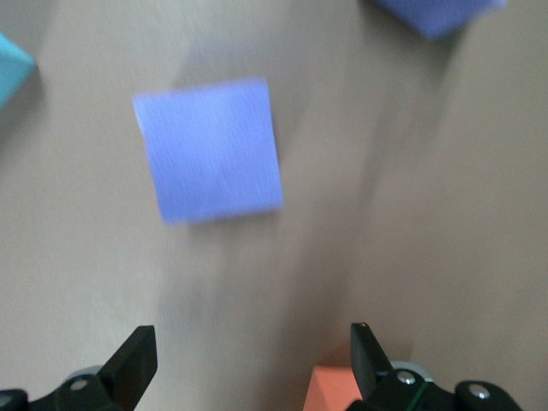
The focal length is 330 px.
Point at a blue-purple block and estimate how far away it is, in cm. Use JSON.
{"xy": [210, 145], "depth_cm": 14.7}
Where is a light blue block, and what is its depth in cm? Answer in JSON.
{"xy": [18, 64], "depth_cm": 17.2}
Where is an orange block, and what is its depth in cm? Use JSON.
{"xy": [334, 390], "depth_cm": 24.4}
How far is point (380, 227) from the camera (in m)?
0.237
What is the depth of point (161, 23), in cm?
18.7
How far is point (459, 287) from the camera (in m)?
0.258
